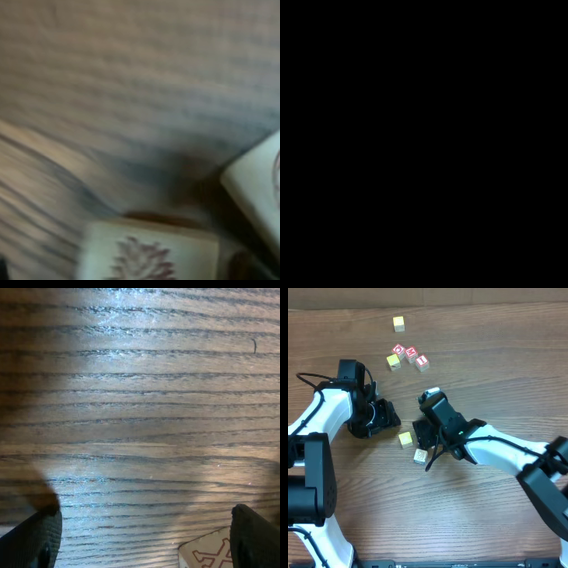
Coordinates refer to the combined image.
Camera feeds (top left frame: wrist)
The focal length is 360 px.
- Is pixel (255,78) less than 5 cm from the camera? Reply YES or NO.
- NO.
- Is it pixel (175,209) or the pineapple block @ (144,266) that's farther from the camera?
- Pixel (175,209).
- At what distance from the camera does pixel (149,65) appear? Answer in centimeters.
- Approximately 12.1 cm.
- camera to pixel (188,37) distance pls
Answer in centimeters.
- Approximately 12.0 cm.
